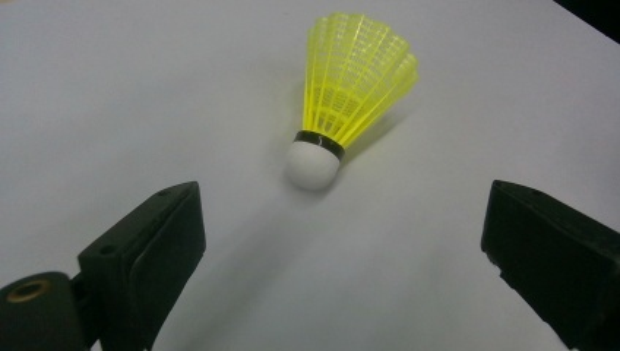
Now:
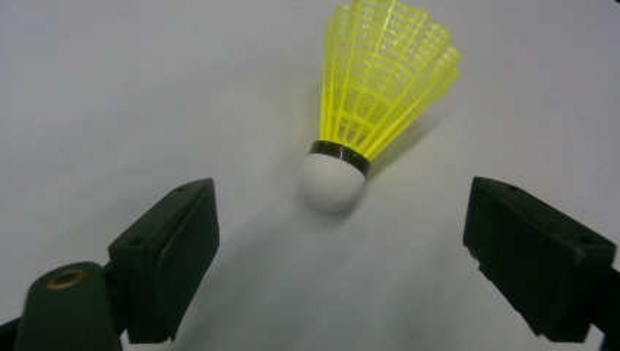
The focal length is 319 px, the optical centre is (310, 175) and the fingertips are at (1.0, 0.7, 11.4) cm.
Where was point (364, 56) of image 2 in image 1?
[339, 61]
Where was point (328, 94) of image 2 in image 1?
[309, 92]
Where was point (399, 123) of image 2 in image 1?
[368, 116]
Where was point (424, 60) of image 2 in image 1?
[387, 65]
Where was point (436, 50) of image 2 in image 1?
[397, 57]
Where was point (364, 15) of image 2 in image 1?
[339, 27]
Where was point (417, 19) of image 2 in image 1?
[381, 32]
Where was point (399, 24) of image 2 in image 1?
[367, 35]
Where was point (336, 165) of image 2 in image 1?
[316, 151]
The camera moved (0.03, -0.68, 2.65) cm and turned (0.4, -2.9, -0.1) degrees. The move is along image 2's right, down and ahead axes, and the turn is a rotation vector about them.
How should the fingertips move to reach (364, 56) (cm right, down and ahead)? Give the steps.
Same point in image 1: (339, 61)
Lens distortion: small
With the camera's turn undone = (339, 61) rotated by (-0.4, 2.9, 0.1) degrees = (355, 63)
Parallax in x = 355 − 364 = -9 px, too small to triangulate
Depth ≈ 12.6 cm
Right of the camera = (x − centre x) × depth ÷ focal length = (364 − 310) × 12.6 ÷ 319 = 2.1 cm
Down from the camera = (y − centre y) × depth ÷ focal length = (56 − 175) × 12.6 ÷ 319 = -4.7 cm
Offset = (right, down, depth) − fingertips = (2.1, -4.7, 12.6) − (1.0, 0.7, 11.4) = (1.1, -5.4, 1.2) cm
If I closed now, would that point be between the fingertips? no
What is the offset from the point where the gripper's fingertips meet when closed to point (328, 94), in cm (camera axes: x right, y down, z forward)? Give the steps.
Same point in image 1: (309, 92)
Lens distortion: small
With the camera's turn undone = (309, 92) rotated by (-0.4, 2.9, 0.1) degrees = (325, 94)
Parallax in x = 325 − 328 = -3 px, too small to triangulate
Depth ≈ 13.4 cm
Right of the camera = (x − centre x) × depth ÷ focal length = (328 − 310) × 13.4 ÷ 319 = 0.8 cm
Down from the camera = (y − centre y) × depth ÷ focal length = (94 − 175) × 13.4 ÷ 319 = -3.4 cm
Offset = (right, down, depth) − fingertips = (0.8, -3.4, 13.4) − (1.0, 0.7, 11.4) = (-0.2, -4.1, 2.0) cm
If I closed now, would that point be between the fingertips? no
